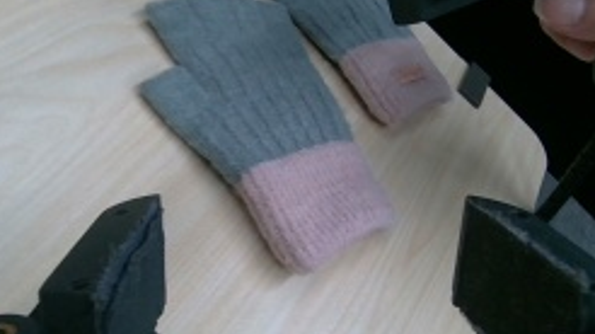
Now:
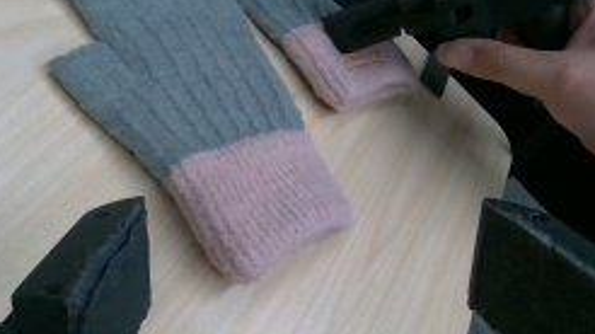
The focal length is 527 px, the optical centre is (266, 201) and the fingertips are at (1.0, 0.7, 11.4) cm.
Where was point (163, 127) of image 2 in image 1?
[234, 139]
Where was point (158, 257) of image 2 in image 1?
[229, 250]
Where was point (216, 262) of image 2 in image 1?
[279, 255]
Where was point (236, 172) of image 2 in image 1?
[296, 178]
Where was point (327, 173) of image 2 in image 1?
[373, 179]
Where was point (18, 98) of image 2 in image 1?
[116, 115]
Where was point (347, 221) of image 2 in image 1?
[390, 222]
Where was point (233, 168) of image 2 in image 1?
[293, 175]
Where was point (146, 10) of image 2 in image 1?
[217, 37]
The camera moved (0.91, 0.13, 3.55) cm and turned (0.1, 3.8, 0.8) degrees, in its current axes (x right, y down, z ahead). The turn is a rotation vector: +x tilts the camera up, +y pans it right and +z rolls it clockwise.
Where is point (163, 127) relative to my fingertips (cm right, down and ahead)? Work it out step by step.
Same point in image 1: (234, 139)
Lens distortion: small
With the camera's turn undone = (234, 139) rotated by (-0.1, -3.8, -0.8) degrees = (198, 140)
Parallax in x = 198 - 163 = 35 px
Pixels from centre = 198 - 266 = -68 px
Depth = (focal length * move right - pixels from centre * move ahead) / parallax = (527 * 0.91 - (-68) * 3.55) / 35 = (479.57 - (-241.4)) / 35 = 720.97 / 35 = 20.6 cm
Right of the camera = (x - centre x) * depth / focal length = (163 - 266) * 20.6 / 527 = -4.0 cm
Down from the camera = (y - centre y) * depth / focal length = (127 - 201) * 20.6 / 527 = -2.9 cm
Offset = (right, down, depth) - fingertips = (-4.0, -2.9, 20.6) - (1.0, 0.7, 11.4) = (-5.0, -3.6, 9.2) cm
Between the fingers? no
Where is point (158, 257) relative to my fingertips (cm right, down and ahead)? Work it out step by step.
Same point in image 1: (229, 250)
Lens distortion: small
With the camera's turn undone = (229, 250) rotated by (-0.1, -3.8, -0.8) degrees = (194, 252)
Parallax in x = 194 - 158 = 36 px
Pixels from centre = 194 - 266 = -72 px
Depth = (focal length * move right - pixels from centre * move ahead) / parallax = (527 * 0.91 - (-72) * 3.55) / 36 = (479.57 - (-255.6)) / 36 = 735.17 / 36 = 20.4 cm
Right of the camera = (x - centre x) * depth / focal length = (158 - 266) * 20.4 / 527 = -4.2 cm
Down from the camera = (y - centre y) * depth / focal length = (257 - 201) * 20.4 / 527 = 2.2 cm
Offset = (right, down, depth) - fingertips = (-4.2, 2.2, 20.4) - (1.0, 0.7, 11.4) = (-5.2, 1.5, 9.0) cm
Between the fingers? no
